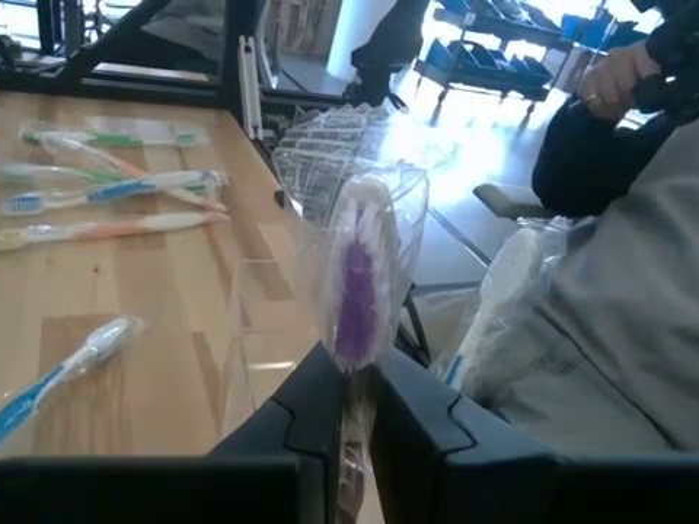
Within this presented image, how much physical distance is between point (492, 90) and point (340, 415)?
534.0 cm

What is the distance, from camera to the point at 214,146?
58.2 centimetres

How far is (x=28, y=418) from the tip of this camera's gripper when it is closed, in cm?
21.0

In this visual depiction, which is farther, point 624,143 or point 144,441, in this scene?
point 624,143

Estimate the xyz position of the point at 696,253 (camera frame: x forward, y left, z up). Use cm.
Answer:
(63.0, -43.7, 1.0)

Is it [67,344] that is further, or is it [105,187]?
[105,187]

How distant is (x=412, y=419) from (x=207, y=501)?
1.60 inches

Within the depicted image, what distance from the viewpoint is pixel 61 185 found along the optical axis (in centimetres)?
41.0

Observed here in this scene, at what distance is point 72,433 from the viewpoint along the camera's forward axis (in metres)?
0.228

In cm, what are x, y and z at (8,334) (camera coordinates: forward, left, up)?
(26.6, 20.6, -4.4)

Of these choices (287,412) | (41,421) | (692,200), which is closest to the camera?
(287,412)

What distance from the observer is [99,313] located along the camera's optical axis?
301 mm

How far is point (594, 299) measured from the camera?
2.238ft

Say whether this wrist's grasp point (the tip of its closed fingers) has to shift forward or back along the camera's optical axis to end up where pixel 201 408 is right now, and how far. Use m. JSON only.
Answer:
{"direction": "forward", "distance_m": 0.154}

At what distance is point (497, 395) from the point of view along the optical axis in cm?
70.3

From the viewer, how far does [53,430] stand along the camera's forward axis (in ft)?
0.743

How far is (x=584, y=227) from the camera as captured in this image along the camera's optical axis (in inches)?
30.35

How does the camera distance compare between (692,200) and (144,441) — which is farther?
(692,200)

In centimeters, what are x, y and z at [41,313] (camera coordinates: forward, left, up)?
(28.7, 19.9, -3.3)

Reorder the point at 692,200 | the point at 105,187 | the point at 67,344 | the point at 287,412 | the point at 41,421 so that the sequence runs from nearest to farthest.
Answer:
the point at 287,412
the point at 41,421
the point at 67,344
the point at 105,187
the point at 692,200

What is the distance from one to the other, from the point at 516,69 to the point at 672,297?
4845 mm

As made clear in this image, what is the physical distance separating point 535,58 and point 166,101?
204.64 inches

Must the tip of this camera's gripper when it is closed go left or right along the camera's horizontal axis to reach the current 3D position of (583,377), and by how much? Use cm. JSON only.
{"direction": "right", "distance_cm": 31.8}

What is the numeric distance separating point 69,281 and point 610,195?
2.329 ft

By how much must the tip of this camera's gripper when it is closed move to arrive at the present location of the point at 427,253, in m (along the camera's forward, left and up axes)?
(2.215, -0.369, 0.058)

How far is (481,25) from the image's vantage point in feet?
15.111

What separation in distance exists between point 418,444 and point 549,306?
73.4 cm
